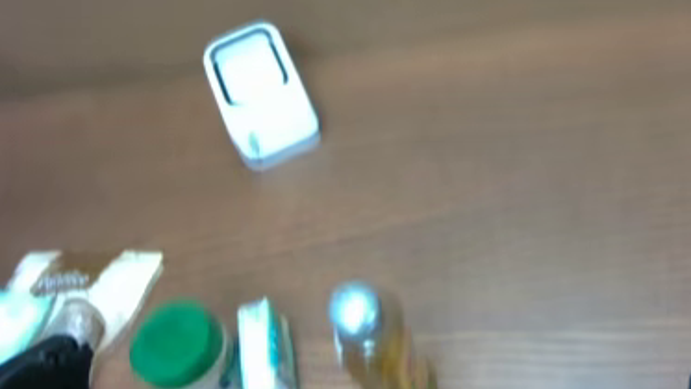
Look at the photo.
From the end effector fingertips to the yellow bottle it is 31.1 centimetres.
